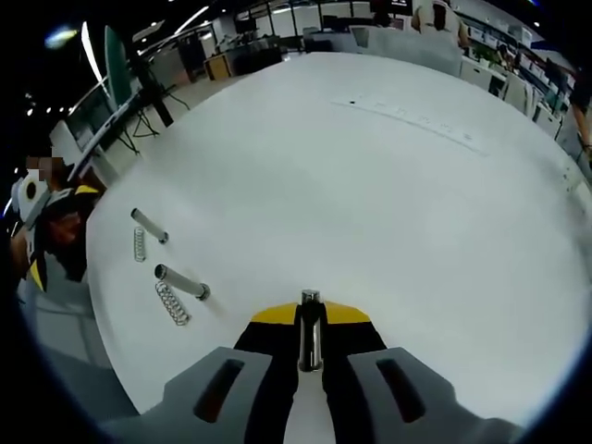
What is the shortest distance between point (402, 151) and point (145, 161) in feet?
1.804

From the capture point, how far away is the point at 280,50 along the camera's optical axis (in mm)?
3413

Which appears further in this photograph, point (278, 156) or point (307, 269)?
point (278, 156)

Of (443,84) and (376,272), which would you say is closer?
(376,272)

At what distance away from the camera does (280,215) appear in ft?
0.638

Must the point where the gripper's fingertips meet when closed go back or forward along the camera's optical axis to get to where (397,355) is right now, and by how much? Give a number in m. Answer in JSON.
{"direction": "back", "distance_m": 0.074}

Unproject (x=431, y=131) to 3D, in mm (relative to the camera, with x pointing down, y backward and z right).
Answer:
(-140, -245, 206)

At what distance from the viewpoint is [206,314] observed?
0.146 m

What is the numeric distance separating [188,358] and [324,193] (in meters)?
0.215

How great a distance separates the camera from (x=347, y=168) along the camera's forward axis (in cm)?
21.8

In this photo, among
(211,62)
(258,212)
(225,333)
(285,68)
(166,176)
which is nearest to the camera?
(225,333)

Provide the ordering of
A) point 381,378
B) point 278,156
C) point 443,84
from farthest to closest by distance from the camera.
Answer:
point 443,84, point 278,156, point 381,378

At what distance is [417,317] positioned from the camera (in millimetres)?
120

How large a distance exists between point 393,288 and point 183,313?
191 millimetres

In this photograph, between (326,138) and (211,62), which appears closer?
(326,138)

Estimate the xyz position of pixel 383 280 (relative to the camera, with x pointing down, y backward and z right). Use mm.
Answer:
(49, -143, 64)

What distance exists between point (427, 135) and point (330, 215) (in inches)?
8.49

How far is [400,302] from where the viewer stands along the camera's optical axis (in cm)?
13.0

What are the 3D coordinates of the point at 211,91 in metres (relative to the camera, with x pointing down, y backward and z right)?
(-2.523, -2.960, -1.820)

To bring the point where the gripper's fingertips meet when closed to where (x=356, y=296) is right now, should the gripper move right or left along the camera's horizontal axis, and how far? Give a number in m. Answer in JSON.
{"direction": "right", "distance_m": 0.037}

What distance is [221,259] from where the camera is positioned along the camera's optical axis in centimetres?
17.7

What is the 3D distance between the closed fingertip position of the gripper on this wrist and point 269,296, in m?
0.040

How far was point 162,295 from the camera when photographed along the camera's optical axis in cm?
16.1

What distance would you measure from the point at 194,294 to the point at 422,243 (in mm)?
209

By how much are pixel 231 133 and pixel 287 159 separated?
15.4 cm

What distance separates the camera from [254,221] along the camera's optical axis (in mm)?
196

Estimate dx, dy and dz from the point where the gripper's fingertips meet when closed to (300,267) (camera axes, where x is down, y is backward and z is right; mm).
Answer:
(-21, -36, -7)
